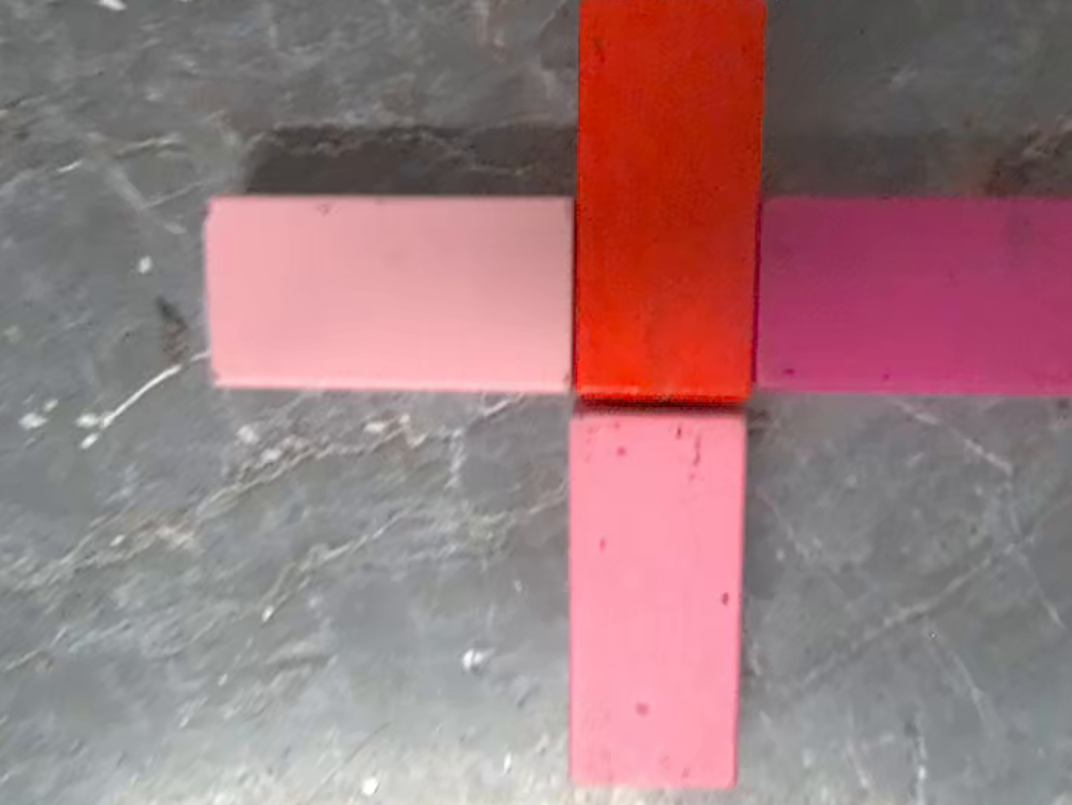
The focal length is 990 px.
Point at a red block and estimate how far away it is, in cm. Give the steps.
Location: (667, 203)
Opposite edges: (575, 199), (760, 202)
Size in the image = sqrt((760 - 575)**2 + (202 - 199)**2) = 185 px
Actual size ~ 2.9 cm
Distance = focal length * actual size / size in the image = 990 * 2.9 / 185 = 15.5 cm
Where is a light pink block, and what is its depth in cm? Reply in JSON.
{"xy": [389, 298], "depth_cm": 16.0}
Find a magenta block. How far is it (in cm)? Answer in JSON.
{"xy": [959, 298], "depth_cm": 15.5}
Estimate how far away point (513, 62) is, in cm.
16.9
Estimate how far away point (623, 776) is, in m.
0.167
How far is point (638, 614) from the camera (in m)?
0.164
